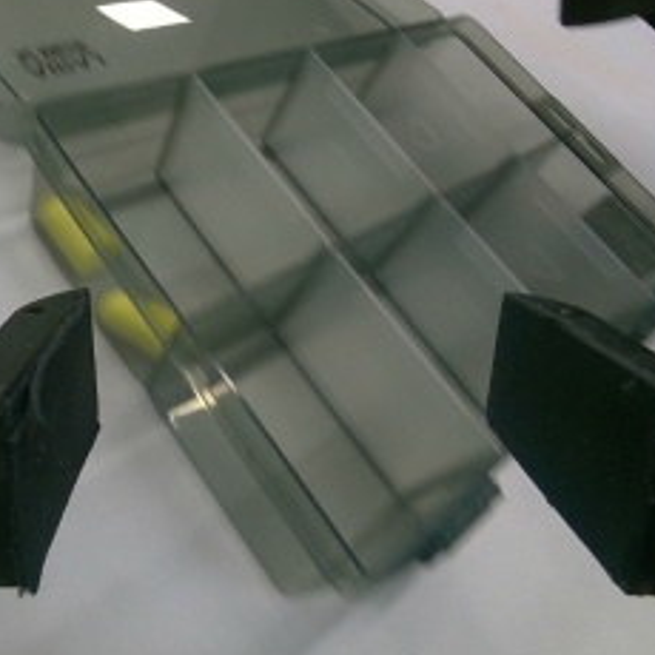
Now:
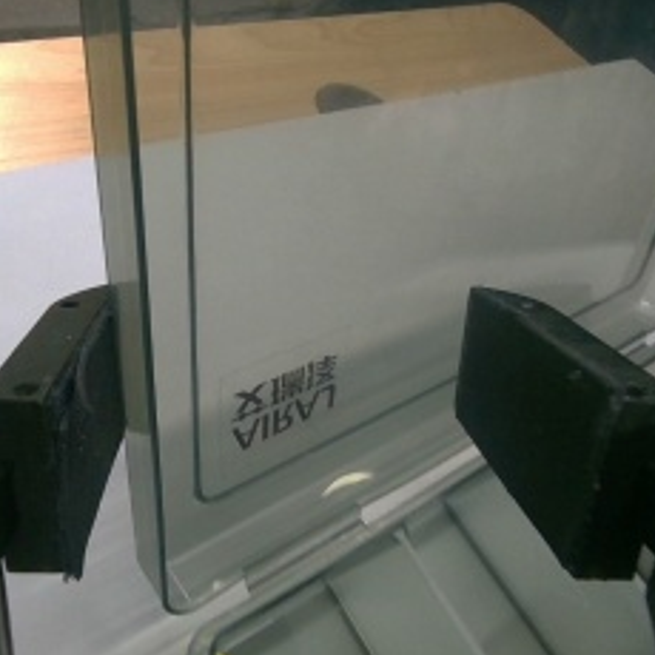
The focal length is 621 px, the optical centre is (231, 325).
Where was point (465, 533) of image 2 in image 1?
[284, 168]
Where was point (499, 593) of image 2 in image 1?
[309, 206]
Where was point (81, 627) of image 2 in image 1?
out of view
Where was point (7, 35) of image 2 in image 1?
out of view
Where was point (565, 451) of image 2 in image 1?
on the gripper
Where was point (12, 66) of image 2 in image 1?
out of view
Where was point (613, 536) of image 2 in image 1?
on the gripper
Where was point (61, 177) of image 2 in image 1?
out of view
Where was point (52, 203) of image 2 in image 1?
out of view
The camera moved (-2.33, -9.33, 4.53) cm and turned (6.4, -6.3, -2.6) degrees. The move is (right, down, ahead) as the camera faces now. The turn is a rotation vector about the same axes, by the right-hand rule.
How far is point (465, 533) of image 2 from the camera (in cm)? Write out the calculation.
Match in image 1: (284, 168)
Lens distortion: small
With the camera's turn undone = (284, 168) rotated by (-6.4, 6.3, 2.6) degrees = (357, 242)
Shift in y = 242 - 533 = -291 px
Pixels from centre = 242 - 325 = -83 px
Depth = (focal length · move down - pixels from centre · move ahead) / shift = (621 · (-9.33) - (-83) · 4.53) / (-291) = (-5793.93 - (-375.99)) / (-291) = -5417.94 / (-291) = 18.6 cm
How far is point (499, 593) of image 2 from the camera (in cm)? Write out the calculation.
Match in image 1: (309, 206)
Lens distortion: small
With the camera's turn undone = (309, 206) rotated by (-6.4, 6.3, 2.6) degrees = (382, 280)
Shift in y = 280 - 593 = -313 px
Pixels from centre = 280 - 325 = -45 px
Depth = (focal length · move down - pixels from centre · move ahead) / shift = (621 · (-9.33) - (-45) · 4.53) / (-313) = (-5793.93 - (-203.85)) / (-313) = -5590.08 / (-313) = 17.9 cm
